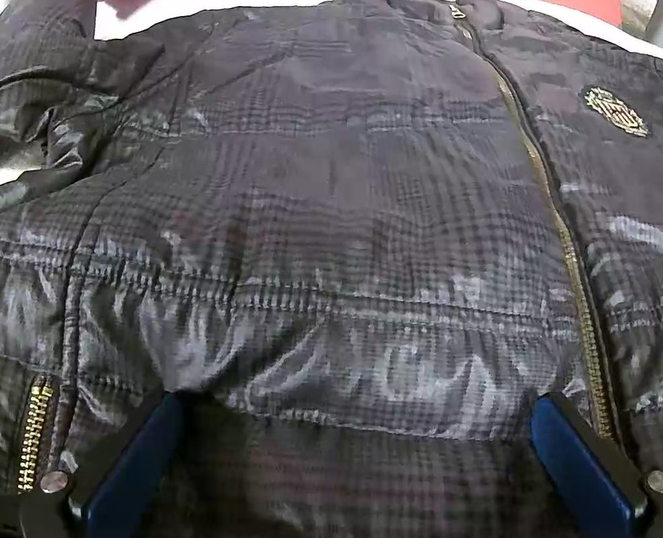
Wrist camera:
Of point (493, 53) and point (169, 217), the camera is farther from point (493, 53).
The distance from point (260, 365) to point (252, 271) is 0.025m.
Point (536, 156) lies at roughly 0.141m from the camera.
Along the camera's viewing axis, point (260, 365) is 0.099m out.
